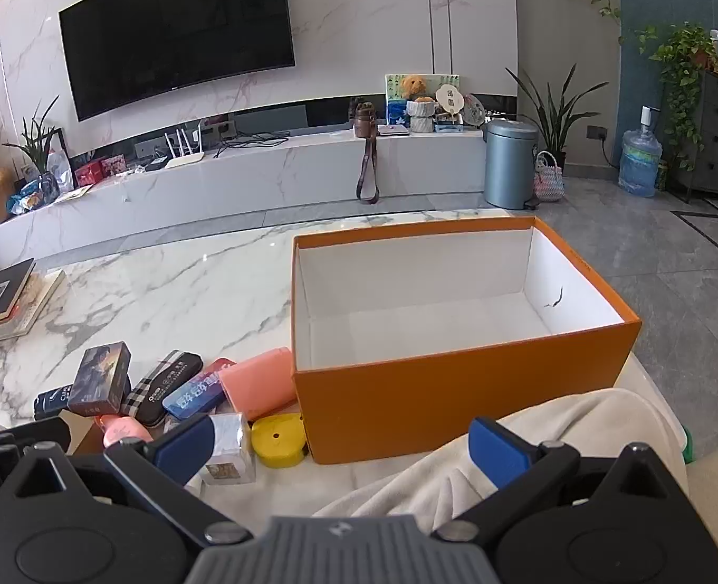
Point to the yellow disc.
(x=278, y=438)
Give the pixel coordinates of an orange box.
(x=455, y=391)
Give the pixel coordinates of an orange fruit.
can't see any orange fruit
